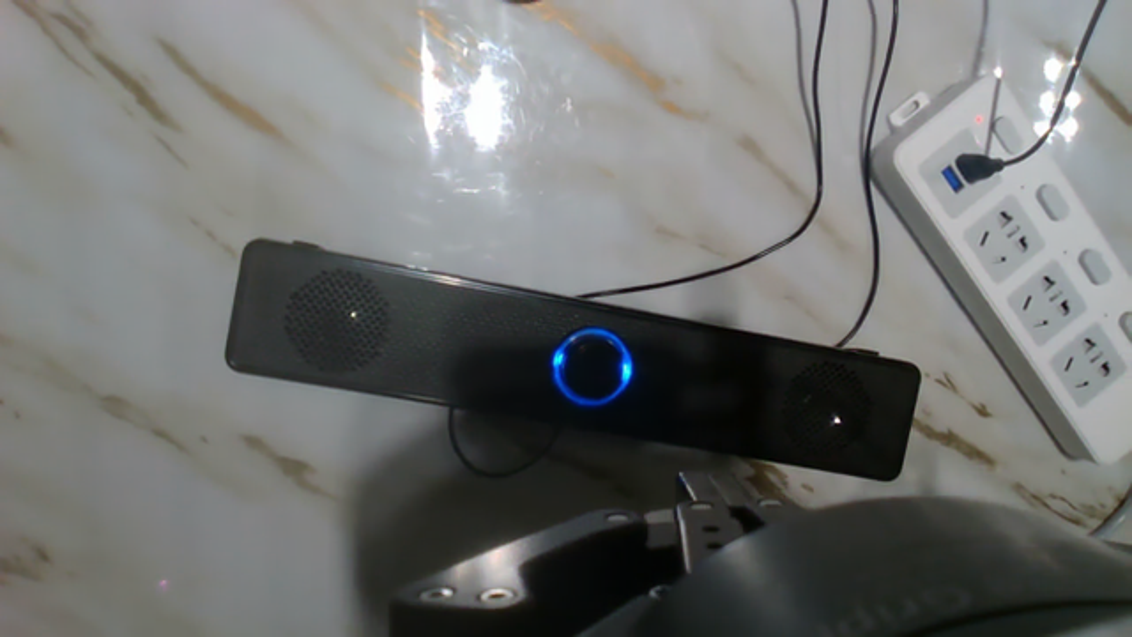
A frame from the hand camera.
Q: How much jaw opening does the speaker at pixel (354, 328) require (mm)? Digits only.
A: 58
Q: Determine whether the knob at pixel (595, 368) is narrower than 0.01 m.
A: No.
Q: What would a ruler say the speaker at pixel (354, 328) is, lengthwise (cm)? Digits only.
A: 31.3
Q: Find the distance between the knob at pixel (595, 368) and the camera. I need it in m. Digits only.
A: 0.364
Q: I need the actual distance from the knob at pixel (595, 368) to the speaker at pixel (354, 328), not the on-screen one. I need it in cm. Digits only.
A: 10.8
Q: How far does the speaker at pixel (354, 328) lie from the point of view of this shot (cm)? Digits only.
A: 35.0
